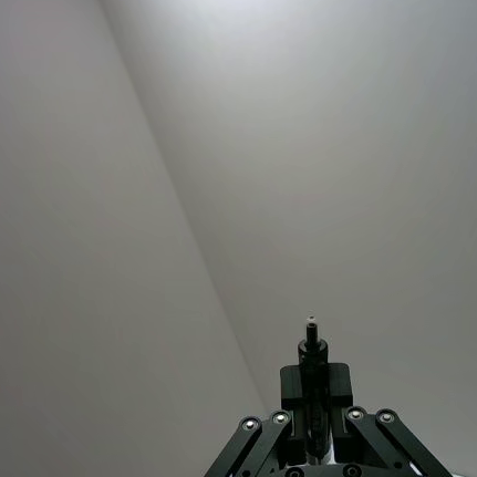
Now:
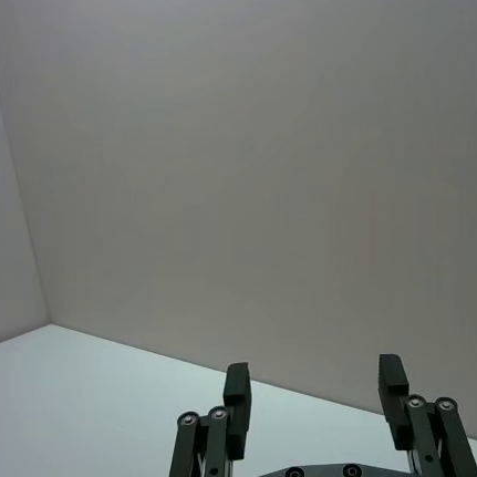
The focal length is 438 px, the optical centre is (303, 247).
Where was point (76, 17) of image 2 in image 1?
[255, 203]
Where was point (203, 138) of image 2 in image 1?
[379, 279]
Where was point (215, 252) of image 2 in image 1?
[410, 369]
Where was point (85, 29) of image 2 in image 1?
[263, 210]
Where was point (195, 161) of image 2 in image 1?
[376, 297]
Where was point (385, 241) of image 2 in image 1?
out of view
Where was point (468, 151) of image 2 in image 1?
out of view
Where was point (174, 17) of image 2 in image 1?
[334, 192]
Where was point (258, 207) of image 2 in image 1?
[443, 329]
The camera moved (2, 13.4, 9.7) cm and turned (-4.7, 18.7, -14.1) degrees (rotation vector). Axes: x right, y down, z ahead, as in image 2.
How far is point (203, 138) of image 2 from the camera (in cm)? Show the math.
Same point in image 1: (379, 279)
Lens distortion: small
Without the rotation = (379, 279) rotated by (4.7, -18.7, 14.1) degrees = (230, 243)
Disparity in y = 243 - 138 = 105 px
Pixels from centre = 243 - 247 = -4 px
Depth = (focal length * move down - pixels from centre * move ahead) / disparity = (438 * 13.4 - (-4) * 9.7) / 105 = (5869.2 - (-38.8)) / 105 = 5908 / 105 = 56.3 cm
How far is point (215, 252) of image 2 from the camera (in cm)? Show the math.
Same point in image 1: (410, 369)
Lens distortion: small
Without the rotation = (410, 369) rotated by (4.7, -18.7, 14.1) degrees = (238, 334)
Disparity in y = 334 - 252 = 82 px
Pixels from centre = 334 - 247 = 87 px
Depth = (focal length * move down - pixels from centre * move ahead) / disparity = (438 * 13.4 - 87 * 9.7) / 82 = (5869.2 - 843.9) / 82 = 5025.3 / 82 = 61.3 cm
